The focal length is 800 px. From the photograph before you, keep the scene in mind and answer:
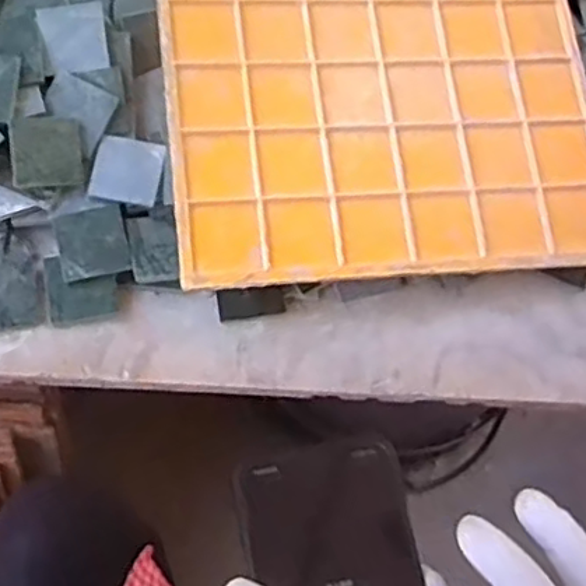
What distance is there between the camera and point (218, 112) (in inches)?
21.64

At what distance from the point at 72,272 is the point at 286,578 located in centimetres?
27.4

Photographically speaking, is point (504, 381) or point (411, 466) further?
point (411, 466)

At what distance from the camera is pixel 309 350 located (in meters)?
0.561

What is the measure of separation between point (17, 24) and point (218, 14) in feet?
0.480

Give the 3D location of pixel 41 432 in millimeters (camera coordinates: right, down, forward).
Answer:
(-214, 119, 665)

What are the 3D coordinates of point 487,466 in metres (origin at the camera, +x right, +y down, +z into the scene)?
(0.232, 0.210, 1.012)

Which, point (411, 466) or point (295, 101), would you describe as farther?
point (411, 466)

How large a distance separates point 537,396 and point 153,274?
0.278 metres

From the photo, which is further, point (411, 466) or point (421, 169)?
point (411, 466)

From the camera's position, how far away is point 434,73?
598 mm

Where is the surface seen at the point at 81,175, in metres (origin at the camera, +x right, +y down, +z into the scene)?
(-0.152, -0.085, 0.559)

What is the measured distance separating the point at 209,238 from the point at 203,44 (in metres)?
0.144

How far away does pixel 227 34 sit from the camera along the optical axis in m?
0.567

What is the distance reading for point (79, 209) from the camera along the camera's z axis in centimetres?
55.7

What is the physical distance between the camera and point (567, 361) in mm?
584

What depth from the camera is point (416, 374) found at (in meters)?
0.571

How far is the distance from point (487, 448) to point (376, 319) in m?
0.495

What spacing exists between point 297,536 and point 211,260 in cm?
21.0

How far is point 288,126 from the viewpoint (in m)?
0.563

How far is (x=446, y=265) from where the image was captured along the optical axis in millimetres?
559
